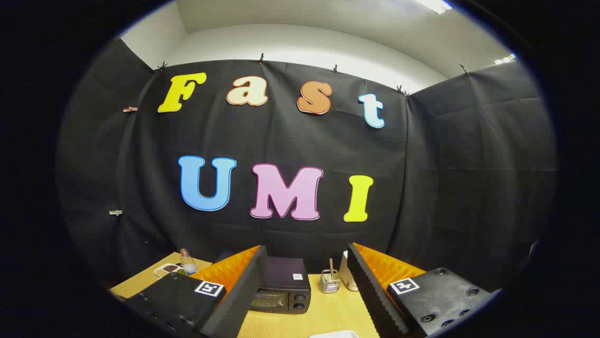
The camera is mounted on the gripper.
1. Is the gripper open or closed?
Open.
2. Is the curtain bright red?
No, it's black.
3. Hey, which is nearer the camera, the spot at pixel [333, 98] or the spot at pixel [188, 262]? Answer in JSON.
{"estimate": "spot at pixel [188, 262]"}
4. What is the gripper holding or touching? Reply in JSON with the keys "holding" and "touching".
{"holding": null, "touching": null}
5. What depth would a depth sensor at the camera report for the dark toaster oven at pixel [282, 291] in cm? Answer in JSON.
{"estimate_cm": 40.1}
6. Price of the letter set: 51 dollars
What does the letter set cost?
51 dollars.
